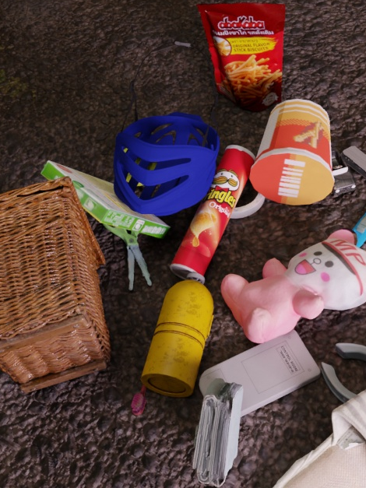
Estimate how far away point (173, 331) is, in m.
0.92
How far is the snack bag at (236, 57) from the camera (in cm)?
118.0
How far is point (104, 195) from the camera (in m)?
1.02
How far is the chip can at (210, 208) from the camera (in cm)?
106.3
